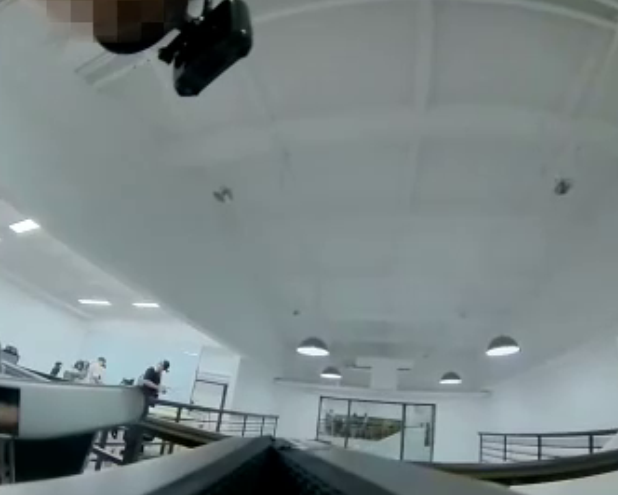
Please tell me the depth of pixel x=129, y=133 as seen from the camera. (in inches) 99.3 in.
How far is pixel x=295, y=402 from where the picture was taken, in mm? Somewhere near 6764 mm.
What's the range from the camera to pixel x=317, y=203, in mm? The camera is 3657 mm from pixel x=317, y=203.
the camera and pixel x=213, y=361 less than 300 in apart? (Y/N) Y
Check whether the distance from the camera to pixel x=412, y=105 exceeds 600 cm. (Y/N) N
